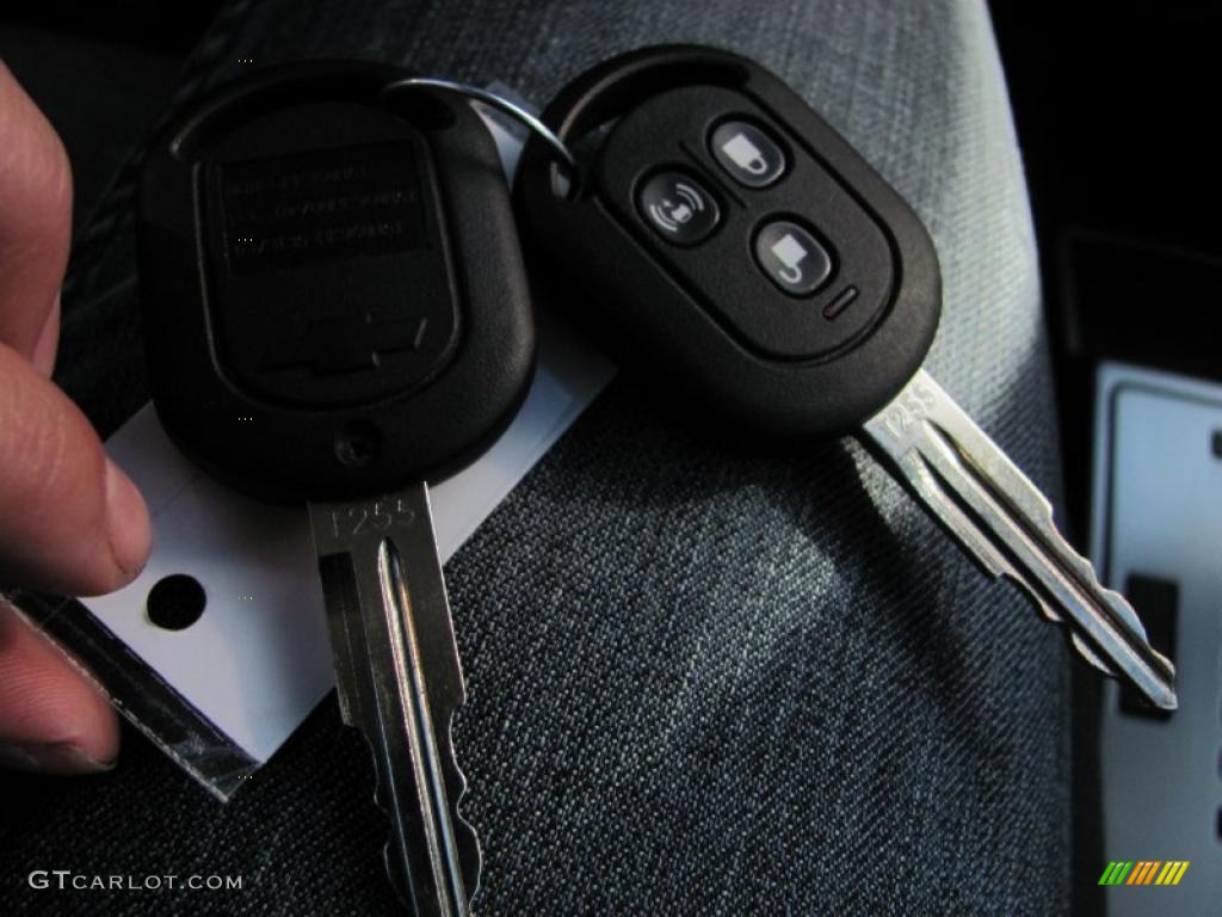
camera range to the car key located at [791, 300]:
173 mm
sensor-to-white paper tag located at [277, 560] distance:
166 mm
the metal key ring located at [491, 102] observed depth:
175 mm
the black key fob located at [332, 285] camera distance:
167 mm
